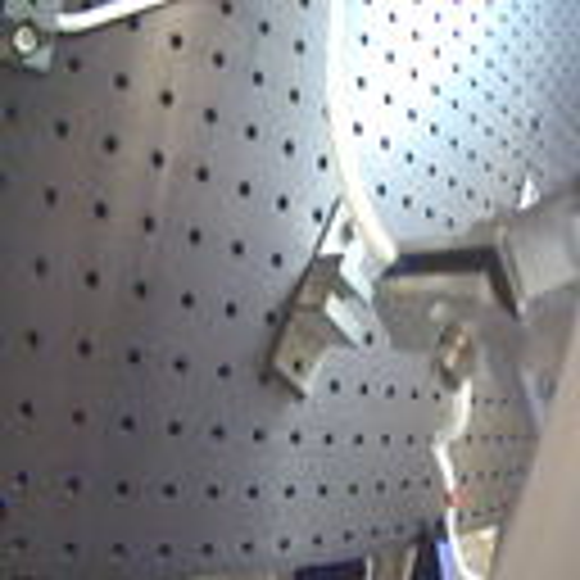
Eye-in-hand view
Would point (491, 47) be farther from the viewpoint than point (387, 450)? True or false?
True.
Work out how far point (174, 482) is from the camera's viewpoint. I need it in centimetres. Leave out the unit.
22.7
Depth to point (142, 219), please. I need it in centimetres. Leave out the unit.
22.1
